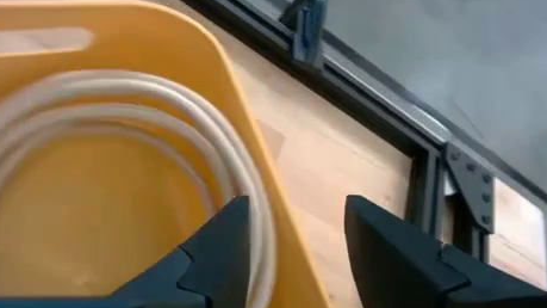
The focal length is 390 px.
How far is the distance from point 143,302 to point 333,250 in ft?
0.76

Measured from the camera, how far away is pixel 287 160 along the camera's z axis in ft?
0.88

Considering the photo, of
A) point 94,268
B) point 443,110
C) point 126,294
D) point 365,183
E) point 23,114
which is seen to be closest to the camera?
point 126,294

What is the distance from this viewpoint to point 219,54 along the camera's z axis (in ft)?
0.57

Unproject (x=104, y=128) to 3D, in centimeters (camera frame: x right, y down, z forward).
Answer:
(-8.4, -1.3, 19.1)

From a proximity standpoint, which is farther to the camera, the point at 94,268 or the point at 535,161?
the point at 535,161

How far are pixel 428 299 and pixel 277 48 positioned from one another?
0.24 meters

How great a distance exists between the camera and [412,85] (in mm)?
1865

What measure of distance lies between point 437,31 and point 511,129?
0.67 metres

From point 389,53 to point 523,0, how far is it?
173.7 cm

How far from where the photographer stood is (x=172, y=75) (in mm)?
187

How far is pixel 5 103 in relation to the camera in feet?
0.52

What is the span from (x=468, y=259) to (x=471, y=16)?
2.74 metres

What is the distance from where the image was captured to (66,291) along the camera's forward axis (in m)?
0.17

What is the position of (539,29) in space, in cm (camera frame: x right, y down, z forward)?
(191.7, -89.8, 278.6)

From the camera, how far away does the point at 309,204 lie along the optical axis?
0.858 feet

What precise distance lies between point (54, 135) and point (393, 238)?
6.26 inches

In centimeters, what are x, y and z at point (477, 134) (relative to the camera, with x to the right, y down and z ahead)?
(103.2, -10.0, 196.4)

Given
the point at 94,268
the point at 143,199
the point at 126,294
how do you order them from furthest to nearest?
the point at 143,199, the point at 94,268, the point at 126,294

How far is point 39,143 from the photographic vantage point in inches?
6.84

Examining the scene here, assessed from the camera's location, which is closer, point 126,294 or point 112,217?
point 126,294

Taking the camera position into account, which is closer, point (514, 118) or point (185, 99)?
point (185, 99)

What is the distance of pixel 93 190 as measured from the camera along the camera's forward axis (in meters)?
0.19
